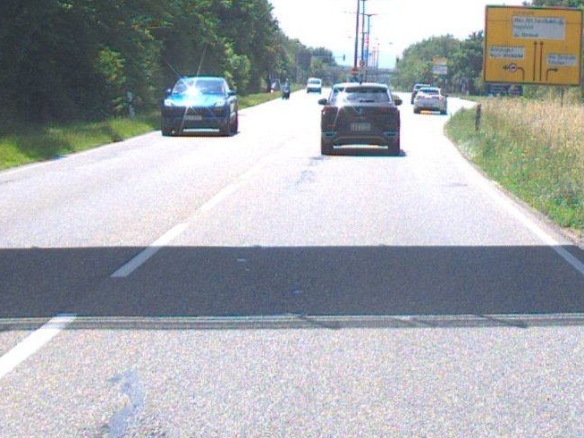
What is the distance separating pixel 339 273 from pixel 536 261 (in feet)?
6.30

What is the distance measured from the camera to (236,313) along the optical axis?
9.73 metres

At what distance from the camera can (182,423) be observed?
666 centimetres

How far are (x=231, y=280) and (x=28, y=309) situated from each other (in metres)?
1.88

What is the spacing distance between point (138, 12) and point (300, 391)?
5506 cm

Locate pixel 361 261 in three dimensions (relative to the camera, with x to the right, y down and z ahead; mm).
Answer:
(604, 350, 12489)

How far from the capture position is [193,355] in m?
8.28

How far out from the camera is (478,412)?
686 cm

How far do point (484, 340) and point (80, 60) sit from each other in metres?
47.7

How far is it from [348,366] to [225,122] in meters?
34.6

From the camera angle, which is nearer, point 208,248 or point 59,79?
point 208,248

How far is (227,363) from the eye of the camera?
8.03 metres

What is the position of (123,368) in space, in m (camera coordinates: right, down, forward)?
(-0.89, 0.75, 7.87)

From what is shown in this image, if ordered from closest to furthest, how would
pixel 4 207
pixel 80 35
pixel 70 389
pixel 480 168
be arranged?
pixel 70 389 < pixel 4 207 < pixel 480 168 < pixel 80 35

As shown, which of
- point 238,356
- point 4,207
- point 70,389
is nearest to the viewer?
point 70,389

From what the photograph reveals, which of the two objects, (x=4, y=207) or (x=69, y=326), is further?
(x=4, y=207)

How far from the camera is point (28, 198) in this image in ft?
62.2

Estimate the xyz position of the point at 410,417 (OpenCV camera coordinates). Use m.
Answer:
(0.55, 0.87, 6.75)

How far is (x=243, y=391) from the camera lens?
7340mm

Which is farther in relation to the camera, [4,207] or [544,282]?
[4,207]

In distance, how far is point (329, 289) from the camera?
426 inches

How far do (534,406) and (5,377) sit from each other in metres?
2.70

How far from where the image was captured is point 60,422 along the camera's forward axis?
6.61 metres
